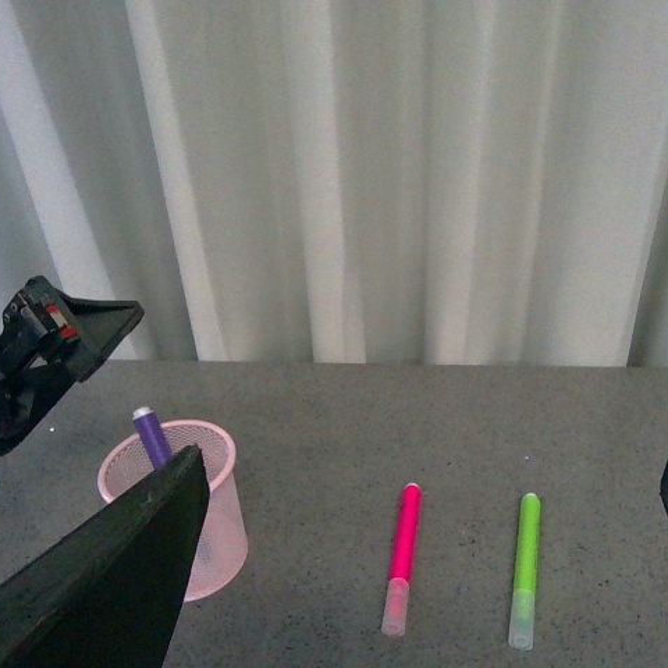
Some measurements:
Question: Fingertips to the pink pen near column 409, row 515, what's the distance?
Answer: 35.4cm

Question: What's the spacing between the jaw tips and the purple pen near column 146, row 420?
Answer: 28.9cm

Question: Along the hand's own axes, what displacement gets it to the green marker near column 529, row 511?
Answer: 11.0cm right, 26.8cm down, 23.8cm forward

